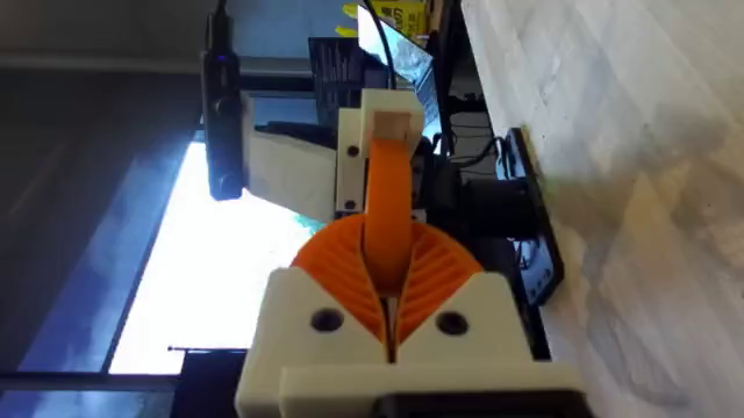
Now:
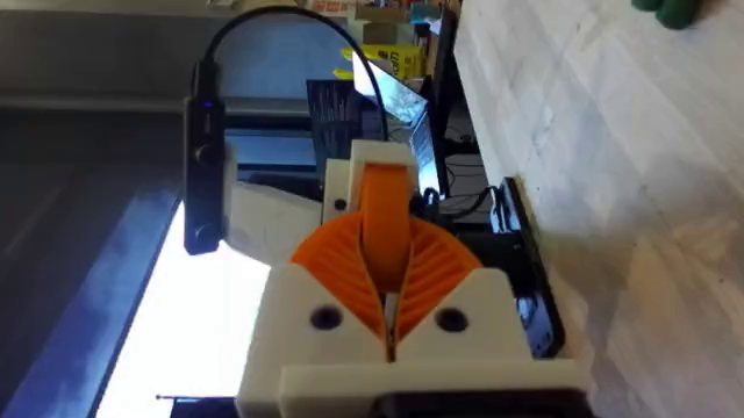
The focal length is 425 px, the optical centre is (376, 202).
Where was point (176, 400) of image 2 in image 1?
[187, 351]
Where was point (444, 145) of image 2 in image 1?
[449, 103]
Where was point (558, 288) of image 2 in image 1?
[559, 229]
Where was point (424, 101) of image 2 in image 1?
[430, 58]
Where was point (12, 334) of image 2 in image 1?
[25, 291]
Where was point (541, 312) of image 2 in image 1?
[542, 252]
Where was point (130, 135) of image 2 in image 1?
[130, 95]
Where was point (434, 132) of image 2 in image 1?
[439, 90]
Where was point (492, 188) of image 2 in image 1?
[498, 139]
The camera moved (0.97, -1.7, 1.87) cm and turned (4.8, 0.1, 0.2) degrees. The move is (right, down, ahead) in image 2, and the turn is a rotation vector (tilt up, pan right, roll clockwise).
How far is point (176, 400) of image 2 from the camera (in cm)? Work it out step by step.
In image 1: (187, 351)
Lens distortion: small
Corrected for the turn = (187, 351) rotated by (-4.8, -0.1, -0.2) degrees = (180, 393)
Disparity in y = 393 − 400 = -7 px, too small to triangulate
Depth by eye ≈ 189.0 cm
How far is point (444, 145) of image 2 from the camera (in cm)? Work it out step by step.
In image 1: (449, 103)
Lens distortion: small
Corrected for the turn = (449, 103) rotated by (-4.8, -0.1, -0.2) degrees = (447, 140)
Disparity in y = 140 − 145 = -5 px, too small to triangulate
Depth by eye ≈ 112.0 cm
